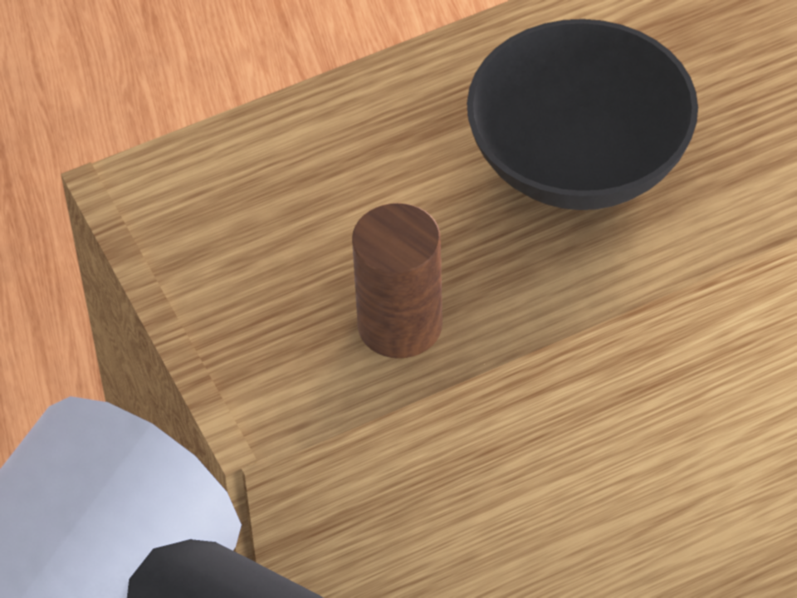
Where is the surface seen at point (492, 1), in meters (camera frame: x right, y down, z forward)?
(0.100, -0.317, 2.976)

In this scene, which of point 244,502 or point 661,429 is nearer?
point 244,502

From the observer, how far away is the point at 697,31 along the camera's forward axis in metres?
1.367

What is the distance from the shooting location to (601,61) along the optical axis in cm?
133.0

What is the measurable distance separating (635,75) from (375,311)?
7.50 inches

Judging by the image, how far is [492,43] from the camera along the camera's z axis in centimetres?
136.6

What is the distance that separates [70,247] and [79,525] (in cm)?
175.3

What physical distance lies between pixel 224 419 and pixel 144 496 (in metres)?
0.167

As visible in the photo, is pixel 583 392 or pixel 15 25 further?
pixel 15 25

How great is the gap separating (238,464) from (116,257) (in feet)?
0.427

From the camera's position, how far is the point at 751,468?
4.725ft

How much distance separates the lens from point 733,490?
1.450 meters

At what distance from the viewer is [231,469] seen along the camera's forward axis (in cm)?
122.3

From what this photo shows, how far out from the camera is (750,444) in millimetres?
1420

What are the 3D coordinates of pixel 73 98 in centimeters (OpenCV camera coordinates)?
(-33.8, -20.9, 291.1)

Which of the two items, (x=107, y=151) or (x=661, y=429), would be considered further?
(x=107, y=151)

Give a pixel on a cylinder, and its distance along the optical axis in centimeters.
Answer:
[398, 280], 120.8 centimeters

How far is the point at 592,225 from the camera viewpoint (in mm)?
1298
